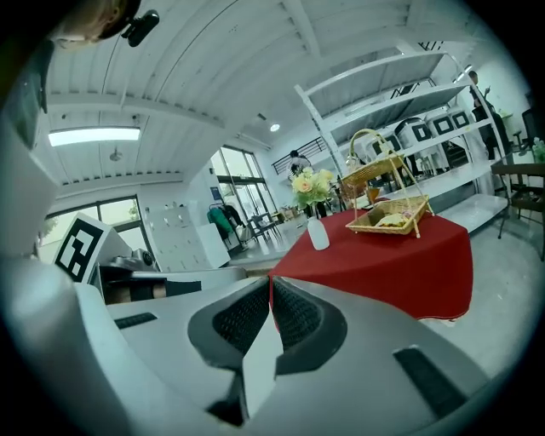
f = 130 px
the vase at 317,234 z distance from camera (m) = 0.460
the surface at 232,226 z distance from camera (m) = 3.440
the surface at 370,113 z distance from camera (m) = 0.716
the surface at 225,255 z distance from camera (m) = 2.888
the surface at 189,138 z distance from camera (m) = 1.909
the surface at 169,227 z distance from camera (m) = 2.077
